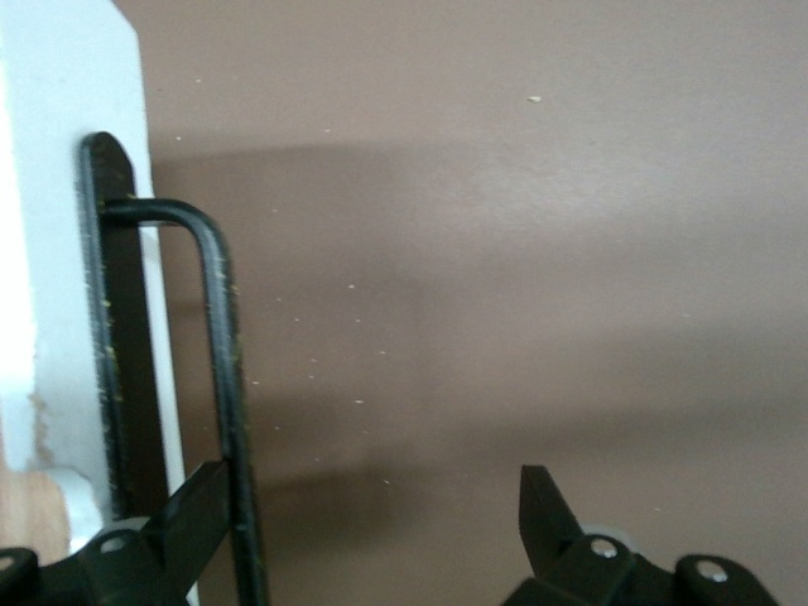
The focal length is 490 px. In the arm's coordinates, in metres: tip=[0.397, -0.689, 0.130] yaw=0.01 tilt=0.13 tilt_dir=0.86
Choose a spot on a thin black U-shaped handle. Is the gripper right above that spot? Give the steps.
Thin black U-shaped handle: pixel (155, 211)
Spot straight below the gripper: (373, 410)
Error right in the image ~ -0.069 m
Error up in the image ~ 0.095 m
Image right, in the arm's axes = (cos(yaw), sin(yaw)) = (cos(0.01), sin(0.01)) = (1.000, 0.010)
Image up, in the arm's axes = (-sin(yaw), cos(yaw)) = (-0.010, 1.000)
Move = error right * image right + error up * image up = -0.069 * (1.000, 0.010) + 0.095 * (-0.010, 1.000) = (-0.070, 0.094) m
Goal = tip + move = (0.397, -0.689) + (-0.070, 0.094) = (0.327, -0.595) m
Distance to move = sqrt((-0.070)**2 + 0.094**2) = 0.117 m
Lined up (within 0.02 m)? 0.117 >= 0.02, so no
